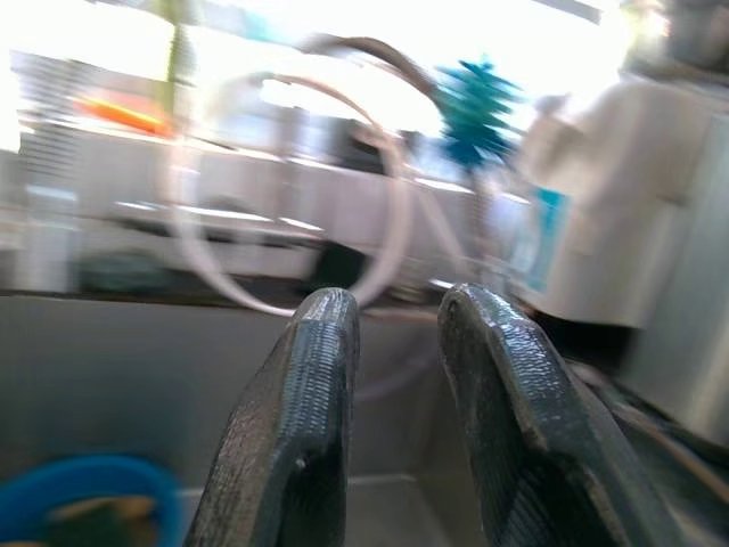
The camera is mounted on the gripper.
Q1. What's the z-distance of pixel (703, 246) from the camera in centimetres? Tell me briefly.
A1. Roughly 33 centimetres from the viewpoint.

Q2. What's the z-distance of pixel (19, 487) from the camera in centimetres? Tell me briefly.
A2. Roughly 39 centimetres from the viewpoint.

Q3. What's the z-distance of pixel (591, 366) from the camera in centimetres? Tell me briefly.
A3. Roughly 40 centimetres from the viewpoint.

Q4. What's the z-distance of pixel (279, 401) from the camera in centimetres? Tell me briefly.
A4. Roughly 6 centimetres from the viewpoint.

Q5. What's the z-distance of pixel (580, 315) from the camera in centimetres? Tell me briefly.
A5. Roughly 45 centimetres from the viewpoint.

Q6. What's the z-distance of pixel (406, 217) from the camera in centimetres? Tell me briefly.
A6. Roughly 49 centimetres from the viewpoint.

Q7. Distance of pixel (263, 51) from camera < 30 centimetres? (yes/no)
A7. No.

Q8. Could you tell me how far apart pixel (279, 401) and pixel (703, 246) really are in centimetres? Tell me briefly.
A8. My estimate is 37 centimetres.

